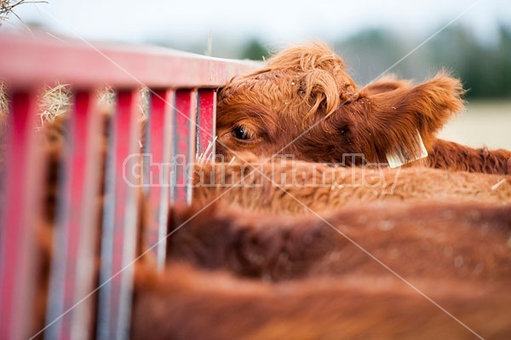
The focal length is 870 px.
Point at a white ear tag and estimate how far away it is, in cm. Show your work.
Position in the image: (406, 155)
Edges: (388, 164), (425, 146)
Size in pixels = √((425 − 388)² + (164 − 146)²) = 41 px
Actual size ≈ 5.5 cm
Distance from the camera = focal length × actual size / size in pixels = 870 × 5.5 / 41 = 116.7 cm
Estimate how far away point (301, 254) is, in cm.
73.0
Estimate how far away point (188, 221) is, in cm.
76.0
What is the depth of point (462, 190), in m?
0.944
